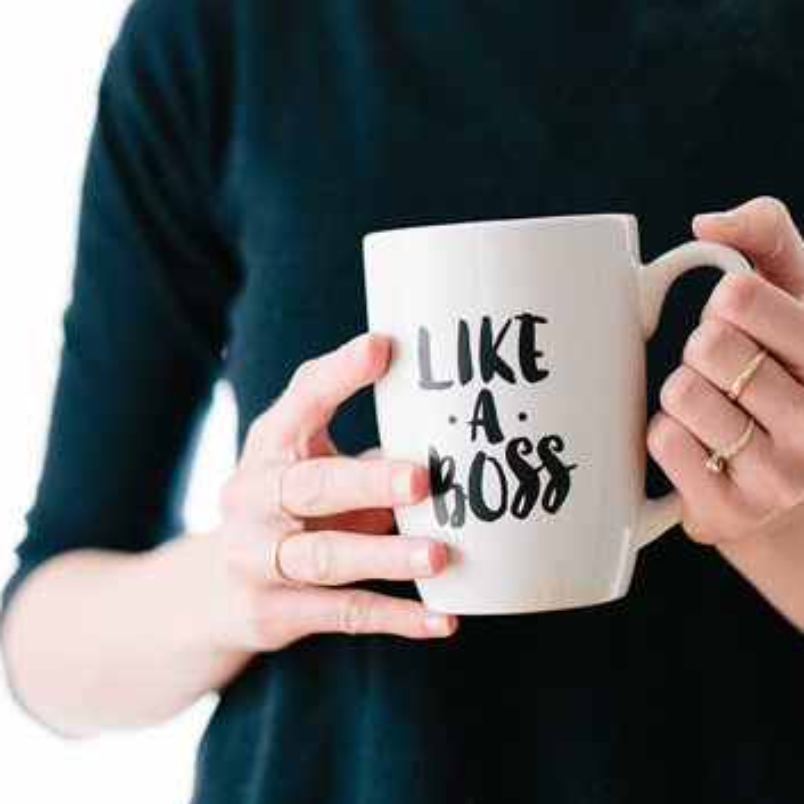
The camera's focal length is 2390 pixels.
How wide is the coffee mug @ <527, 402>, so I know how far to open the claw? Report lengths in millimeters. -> 82
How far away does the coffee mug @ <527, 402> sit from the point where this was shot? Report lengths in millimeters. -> 724
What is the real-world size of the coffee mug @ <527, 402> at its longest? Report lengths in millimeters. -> 120
